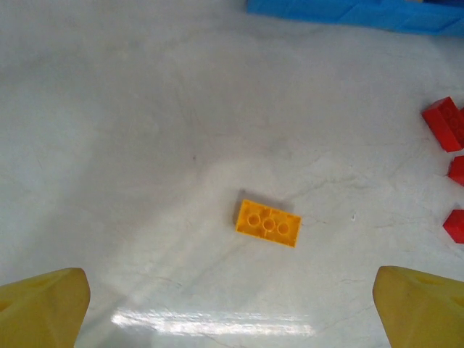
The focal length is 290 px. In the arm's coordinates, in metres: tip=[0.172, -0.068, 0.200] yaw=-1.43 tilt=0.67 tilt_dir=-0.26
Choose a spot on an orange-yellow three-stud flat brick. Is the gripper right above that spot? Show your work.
Orange-yellow three-stud flat brick: at (267, 223)
Going straight down, the gripper lands at: (170, 241)
Error right in the picture ≈ 0.091 m
Error up in the picture ≈ 0.015 m
Picture right, in the arm's axes = (cos(yaw), sin(yaw)) = (cos(-1.43), sin(-1.43)) = (0.140, -0.990)
Picture up, in the arm's axes = (-sin(yaw), cos(yaw)) = (0.990, 0.140)
Move = error right × picture right + error up × picture up = 0.091 × (0.140, -0.990) + 0.015 × (0.990, 0.140) = (0.028, -0.088) m
Goal = tip + move = (0.172, -0.068) + (0.028, -0.088) = (0.200, -0.156) m
Distance to move = √(0.028² + (-0.088)²) = 0.092 m
Lined up (within 0.02 m)? 0.092 ≥ 0.02, so no
